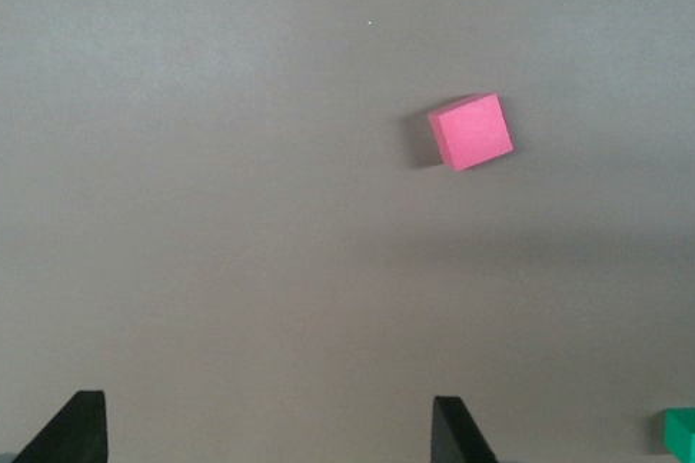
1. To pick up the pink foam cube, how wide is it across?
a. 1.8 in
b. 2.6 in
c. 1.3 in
b. 2.6 in
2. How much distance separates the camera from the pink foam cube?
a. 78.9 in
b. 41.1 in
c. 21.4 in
c. 21.4 in
